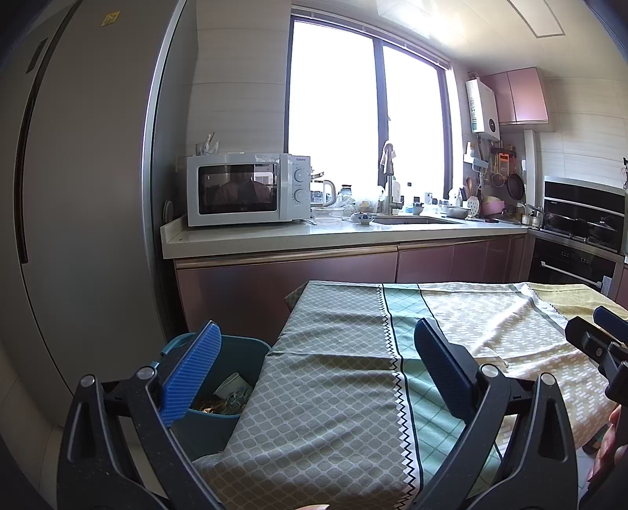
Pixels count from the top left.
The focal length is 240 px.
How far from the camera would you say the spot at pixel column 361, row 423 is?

About 19.2 centimetres

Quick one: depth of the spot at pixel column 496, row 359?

About 24.8 centimetres

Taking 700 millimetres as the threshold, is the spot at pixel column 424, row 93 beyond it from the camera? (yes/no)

Yes

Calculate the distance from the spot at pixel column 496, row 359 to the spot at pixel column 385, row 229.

About 63.8 centimetres

